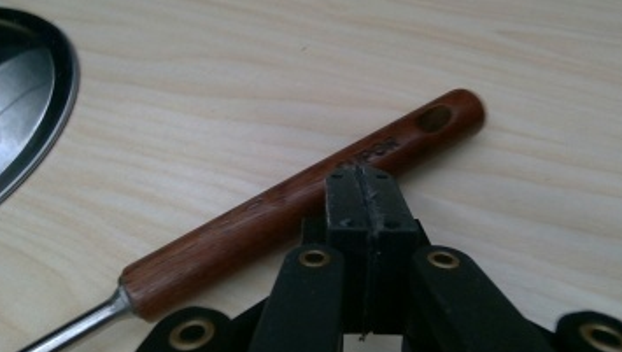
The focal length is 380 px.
closer one (the point at (552, 230), the point at (442, 249)) = point at (442, 249)
closer one (the point at (416, 142), the point at (615, 326)) = point at (615, 326)
closer one (the point at (207, 344), the point at (330, 167)) = point at (207, 344)
